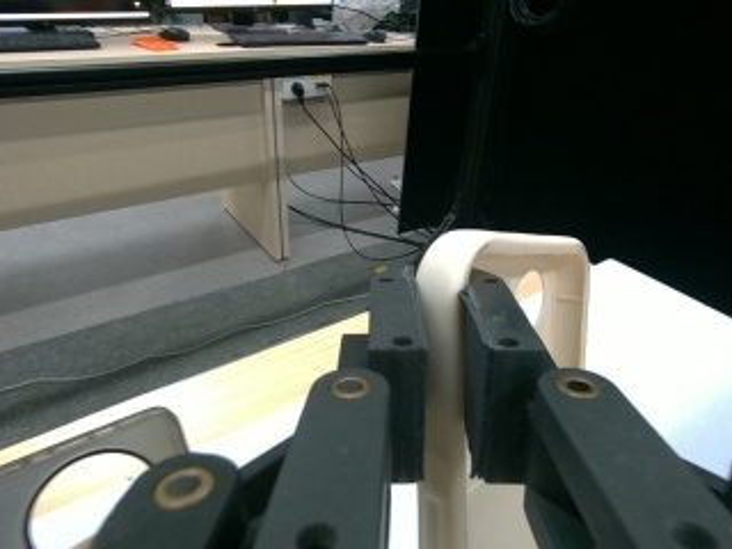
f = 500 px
1. Find any case and give the pixel.
<504, 259>
